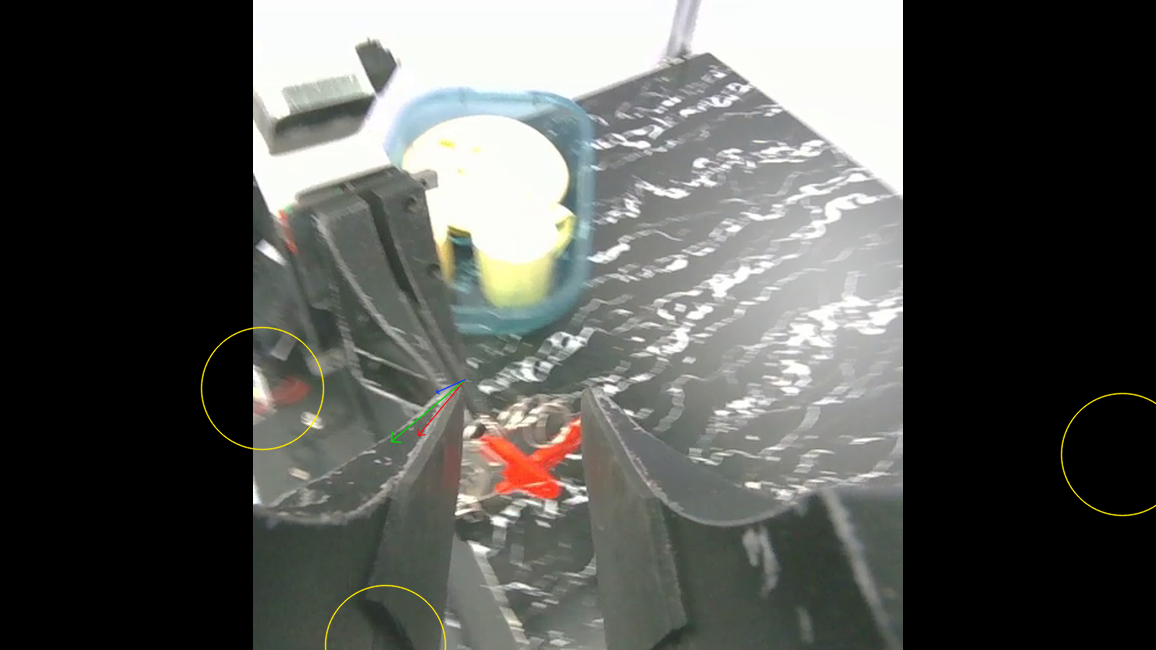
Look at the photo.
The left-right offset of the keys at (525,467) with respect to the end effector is 0.1 cm right.
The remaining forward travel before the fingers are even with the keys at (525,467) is 2.8 cm.
